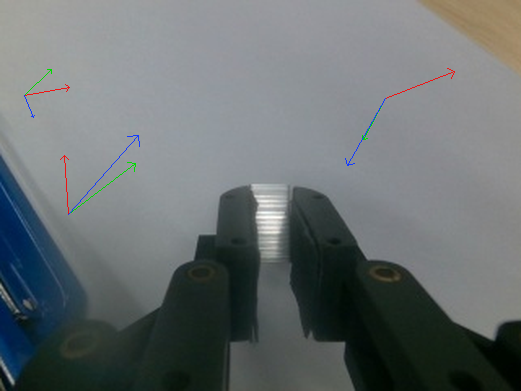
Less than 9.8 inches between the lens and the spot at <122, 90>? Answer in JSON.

{"value": true}

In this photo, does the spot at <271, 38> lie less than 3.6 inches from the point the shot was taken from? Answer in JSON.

{"value": false}

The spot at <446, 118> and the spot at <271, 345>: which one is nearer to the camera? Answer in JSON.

{"value": "spot at <271, 345>"}

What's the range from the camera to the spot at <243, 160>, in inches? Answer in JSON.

{"value_in": 5.3}

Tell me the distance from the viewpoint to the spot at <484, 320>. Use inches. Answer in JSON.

{"value_in": 4.7}

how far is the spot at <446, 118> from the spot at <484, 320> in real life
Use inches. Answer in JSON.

{"value_in": 2.9}

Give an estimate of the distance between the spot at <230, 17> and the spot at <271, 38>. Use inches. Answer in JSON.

{"value_in": 0.8}

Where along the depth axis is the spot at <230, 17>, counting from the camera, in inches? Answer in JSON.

{"value_in": 6.1}

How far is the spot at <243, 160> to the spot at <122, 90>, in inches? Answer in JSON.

{"value_in": 2.3}

